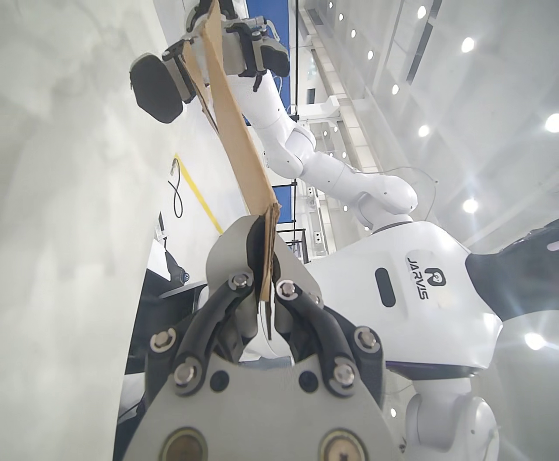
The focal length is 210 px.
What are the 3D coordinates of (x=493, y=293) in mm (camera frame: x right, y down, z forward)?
(404, 104, 343)

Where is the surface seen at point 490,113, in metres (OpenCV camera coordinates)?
(3.401, -1.843, 2.862)

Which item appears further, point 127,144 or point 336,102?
point 336,102

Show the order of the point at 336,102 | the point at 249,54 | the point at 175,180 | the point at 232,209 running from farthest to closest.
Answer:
1. the point at 336,102
2. the point at 232,209
3. the point at 175,180
4. the point at 249,54

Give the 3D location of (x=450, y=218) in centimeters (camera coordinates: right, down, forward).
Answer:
(351.9, -31.8, 386.4)

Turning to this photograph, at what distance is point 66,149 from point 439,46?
5.612m

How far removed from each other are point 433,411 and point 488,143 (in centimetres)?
449.1

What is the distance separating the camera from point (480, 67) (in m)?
2.826

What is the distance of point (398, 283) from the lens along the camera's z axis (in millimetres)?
351

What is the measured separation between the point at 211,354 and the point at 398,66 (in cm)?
633.4

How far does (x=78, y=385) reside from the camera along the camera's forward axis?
7.79 inches

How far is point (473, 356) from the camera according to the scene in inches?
11.97

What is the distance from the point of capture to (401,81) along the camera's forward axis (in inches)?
170.50

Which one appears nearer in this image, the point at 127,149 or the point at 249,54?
the point at 249,54

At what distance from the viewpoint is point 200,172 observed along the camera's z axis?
86.99 inches

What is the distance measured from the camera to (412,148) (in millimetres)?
4376

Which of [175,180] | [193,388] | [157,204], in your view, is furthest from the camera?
[175,180]

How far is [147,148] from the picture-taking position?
36.5 centimetres

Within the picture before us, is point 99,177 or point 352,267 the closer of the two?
point 99,177

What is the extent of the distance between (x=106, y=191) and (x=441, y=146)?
5207 mm

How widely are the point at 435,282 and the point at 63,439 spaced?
0.511 m

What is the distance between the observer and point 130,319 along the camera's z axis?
0.959ft

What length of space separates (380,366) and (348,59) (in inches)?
309.60
